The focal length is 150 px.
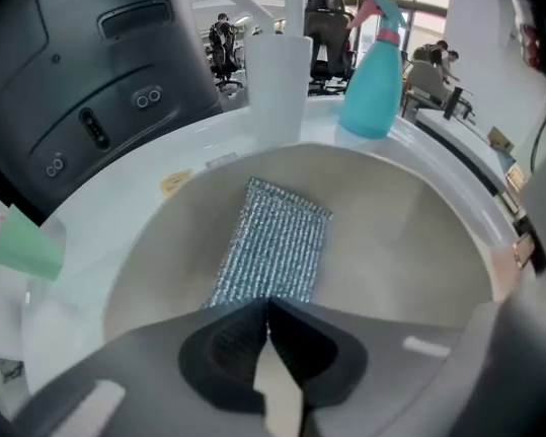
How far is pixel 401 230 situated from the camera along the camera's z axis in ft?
0.459

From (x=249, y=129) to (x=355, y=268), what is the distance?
8.21 inches

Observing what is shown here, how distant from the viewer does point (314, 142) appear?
0.134 meters

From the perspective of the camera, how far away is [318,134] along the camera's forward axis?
191 mm

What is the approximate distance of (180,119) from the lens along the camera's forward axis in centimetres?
26.1

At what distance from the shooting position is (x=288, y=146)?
0.131m

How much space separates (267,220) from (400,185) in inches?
5.38

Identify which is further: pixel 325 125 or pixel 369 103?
pixel 325 125

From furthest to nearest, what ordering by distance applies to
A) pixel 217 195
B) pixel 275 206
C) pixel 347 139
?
pixel 347 139
pixel 275 206
pixel 217 195

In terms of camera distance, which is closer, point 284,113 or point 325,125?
point 284,113

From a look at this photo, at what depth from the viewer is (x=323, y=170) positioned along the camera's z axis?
143 mm

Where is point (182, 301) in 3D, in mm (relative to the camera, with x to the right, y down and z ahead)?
(-73, 68, 103)

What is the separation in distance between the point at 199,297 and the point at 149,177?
0.473ft

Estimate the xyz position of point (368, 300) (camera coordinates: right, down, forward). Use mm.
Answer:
(110, 93, 148)

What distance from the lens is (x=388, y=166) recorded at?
0.126m

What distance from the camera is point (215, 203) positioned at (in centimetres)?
12.1

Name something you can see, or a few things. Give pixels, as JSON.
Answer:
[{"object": "scrubber", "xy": [276, 238]}, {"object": "dark machine", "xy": [88, 73]}]

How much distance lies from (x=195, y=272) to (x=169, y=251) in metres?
0.029
